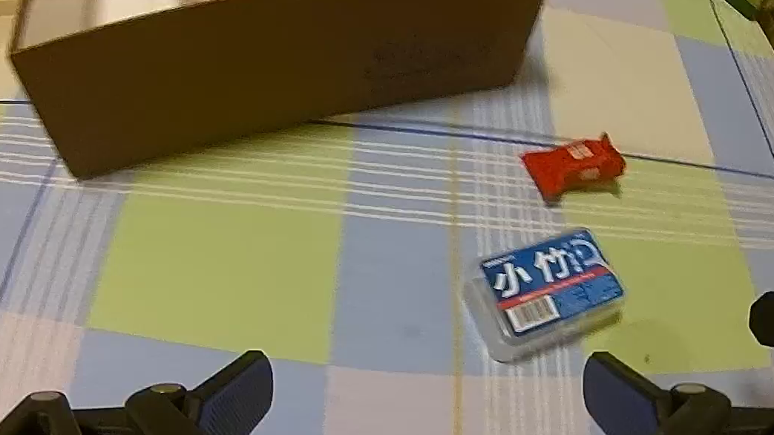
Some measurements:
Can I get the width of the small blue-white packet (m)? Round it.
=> 0.06
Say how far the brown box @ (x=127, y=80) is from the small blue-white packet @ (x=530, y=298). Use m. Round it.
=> 0.26
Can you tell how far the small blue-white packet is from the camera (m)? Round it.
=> 0.30
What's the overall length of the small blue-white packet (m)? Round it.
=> 0.09
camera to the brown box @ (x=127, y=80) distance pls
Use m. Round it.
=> 0.28
